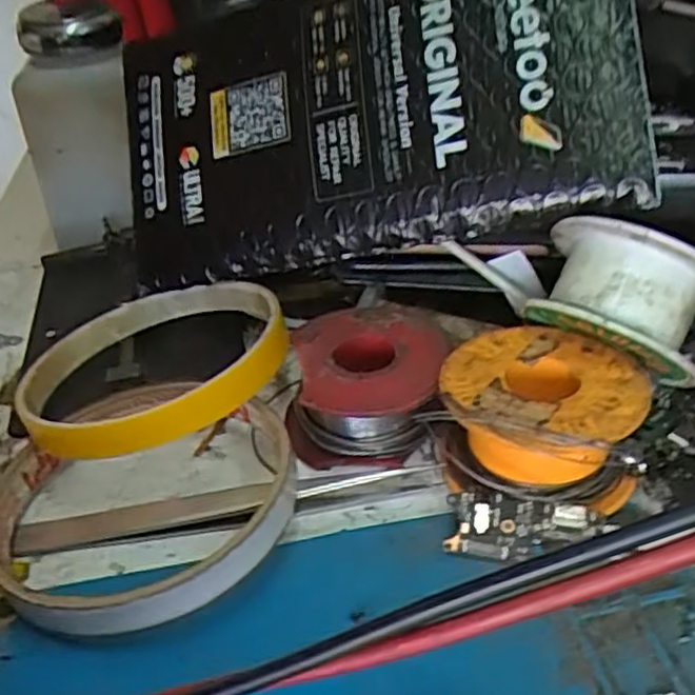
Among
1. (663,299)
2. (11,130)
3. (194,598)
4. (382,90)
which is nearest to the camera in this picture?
(194,598)

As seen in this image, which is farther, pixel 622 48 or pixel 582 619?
pixel 622 48

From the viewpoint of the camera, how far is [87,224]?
1.104 feet

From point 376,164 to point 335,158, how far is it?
15mm

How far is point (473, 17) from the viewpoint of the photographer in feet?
0.736

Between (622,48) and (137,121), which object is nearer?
(622,48)

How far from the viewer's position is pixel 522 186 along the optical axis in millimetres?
217

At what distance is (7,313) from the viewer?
1.013 feet

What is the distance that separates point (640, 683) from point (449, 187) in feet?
0.461

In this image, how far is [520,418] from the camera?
187mm

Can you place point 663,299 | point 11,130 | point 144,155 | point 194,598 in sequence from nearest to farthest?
point 194,598
point 663,299
point 144,155
point 11,130

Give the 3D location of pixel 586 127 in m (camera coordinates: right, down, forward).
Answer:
(0.067, -0.062, 0.210)

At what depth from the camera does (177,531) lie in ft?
0.658

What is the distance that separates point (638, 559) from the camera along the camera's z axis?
0.102 metres

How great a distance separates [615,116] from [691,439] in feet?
0.304

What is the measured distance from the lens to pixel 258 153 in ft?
0.825

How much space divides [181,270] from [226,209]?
0.026 meters

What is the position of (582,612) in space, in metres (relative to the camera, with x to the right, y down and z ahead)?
(0.054, 0.061, 0.172)

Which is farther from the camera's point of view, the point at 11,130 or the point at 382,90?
the point at 11,130

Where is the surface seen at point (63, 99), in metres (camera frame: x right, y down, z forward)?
(-0.117, -0.102, 0.307)

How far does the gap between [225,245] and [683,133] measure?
151mm

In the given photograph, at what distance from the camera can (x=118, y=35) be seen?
0.303 m

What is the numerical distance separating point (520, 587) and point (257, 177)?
0.588ft
